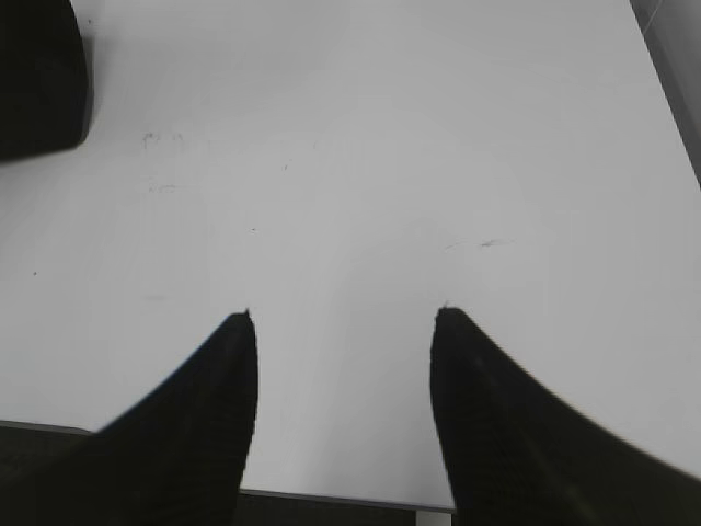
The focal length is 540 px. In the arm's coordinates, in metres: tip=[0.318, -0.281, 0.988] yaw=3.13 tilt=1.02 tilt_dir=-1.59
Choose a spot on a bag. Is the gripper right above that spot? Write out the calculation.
Bag: pixel (38, 77)
Going straight down, the gripper lands at: (339, 506)
Error right in the picture ≈ -0.220 m
Error up in the picture ≈ 0.283 m
Picture right, in the arm's axes = (cos(yaw), sin(yaw)) = (cos(3.13), sin(3.13)) = (-1.000, 0.012)
Picture up, in the arm's axes = (-sin(yaw), cos(yaw)) = (-0.012, -1.000)
Move = error right × picture right + error up × picture up = -0.220 × (-1.000, 0.012) + 0.283 × (-0.012, -1.000) = (0.217, -0.286) m
Goal = tip + move = (0.318, -0.281) + (0.217, -0.286) = (0.535, -0.567) m
Distance to move = √(0.217² + (-0.286)²) = 0.359 m
Lined up (within 0.02 m)? 0.359 ≥ 0.02, so no
